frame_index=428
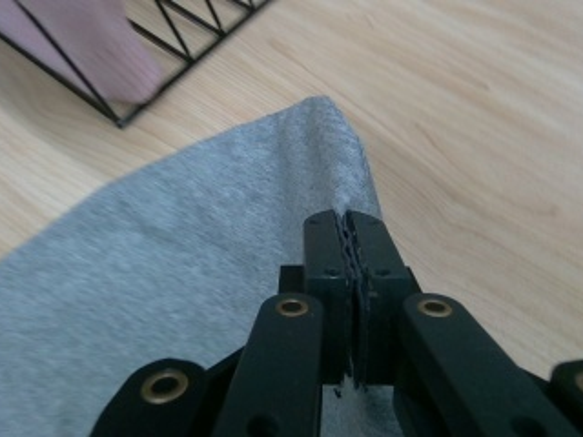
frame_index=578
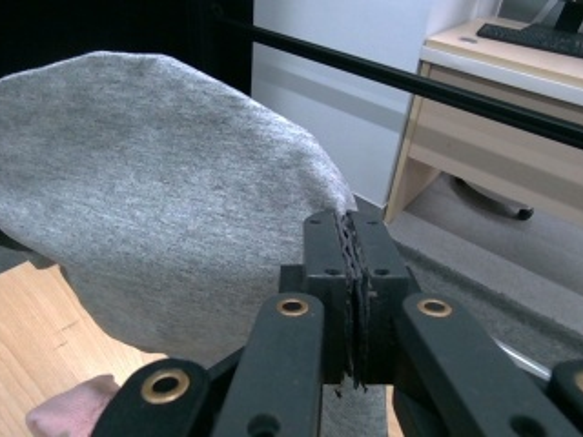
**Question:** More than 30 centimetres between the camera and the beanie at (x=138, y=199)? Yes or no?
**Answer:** no

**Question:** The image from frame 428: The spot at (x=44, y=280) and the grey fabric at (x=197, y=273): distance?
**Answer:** 7.6 centimetres

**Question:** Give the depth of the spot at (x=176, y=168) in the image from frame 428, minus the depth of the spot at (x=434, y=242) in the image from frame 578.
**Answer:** -133.6 centimetres

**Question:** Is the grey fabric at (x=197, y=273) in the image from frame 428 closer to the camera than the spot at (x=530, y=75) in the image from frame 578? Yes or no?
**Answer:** yes

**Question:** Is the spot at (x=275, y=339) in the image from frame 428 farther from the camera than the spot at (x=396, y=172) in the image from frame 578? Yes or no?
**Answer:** no

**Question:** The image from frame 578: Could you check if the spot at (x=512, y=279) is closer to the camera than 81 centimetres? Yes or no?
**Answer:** no

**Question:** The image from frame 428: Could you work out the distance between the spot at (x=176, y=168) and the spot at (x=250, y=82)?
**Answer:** 8.1 centimetres

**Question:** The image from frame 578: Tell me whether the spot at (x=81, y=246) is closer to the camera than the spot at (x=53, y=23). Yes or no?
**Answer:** yes

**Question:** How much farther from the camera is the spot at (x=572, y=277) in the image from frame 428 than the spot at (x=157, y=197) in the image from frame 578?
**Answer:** 6.1 centimetres

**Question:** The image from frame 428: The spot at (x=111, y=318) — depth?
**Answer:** 19.6 centimetres

